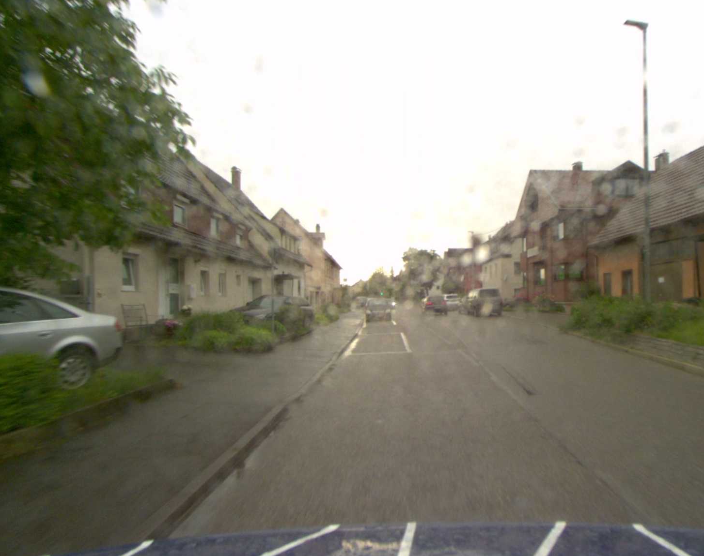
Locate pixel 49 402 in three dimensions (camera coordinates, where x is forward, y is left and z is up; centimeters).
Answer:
(526, 322, -137)

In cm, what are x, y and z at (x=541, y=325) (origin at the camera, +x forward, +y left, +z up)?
(1943, -899, -222)

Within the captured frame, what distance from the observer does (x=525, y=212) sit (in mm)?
34635

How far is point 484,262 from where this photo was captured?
51.2 m

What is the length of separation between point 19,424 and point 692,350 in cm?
1042

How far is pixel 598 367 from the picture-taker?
8706 millimetres

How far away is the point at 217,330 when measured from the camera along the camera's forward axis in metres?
12.1

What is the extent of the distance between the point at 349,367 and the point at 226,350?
311 centimetres

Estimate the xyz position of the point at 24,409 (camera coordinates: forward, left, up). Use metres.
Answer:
(4.67, 3.08, -1.28)

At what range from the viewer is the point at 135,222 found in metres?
6.42

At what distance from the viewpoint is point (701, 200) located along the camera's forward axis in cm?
1583

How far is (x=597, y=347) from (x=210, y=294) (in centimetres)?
1368

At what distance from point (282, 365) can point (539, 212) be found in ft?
93.8

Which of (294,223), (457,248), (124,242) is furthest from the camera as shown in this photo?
(457,248)

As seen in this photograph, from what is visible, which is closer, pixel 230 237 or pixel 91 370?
pixel 91 370

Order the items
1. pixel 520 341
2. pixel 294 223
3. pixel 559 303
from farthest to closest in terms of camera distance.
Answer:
pixel 294 223 > pixel 559 303 > pixel 520 341

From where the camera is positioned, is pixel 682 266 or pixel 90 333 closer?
pixel 90 333

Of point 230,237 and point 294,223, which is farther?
point 294,223

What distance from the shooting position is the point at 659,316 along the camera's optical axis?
9925mm

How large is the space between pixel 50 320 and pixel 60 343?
31 centimetres

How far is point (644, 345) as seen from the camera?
9407mm

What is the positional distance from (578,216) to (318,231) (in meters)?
36.5

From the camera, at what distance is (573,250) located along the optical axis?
27.9 meters
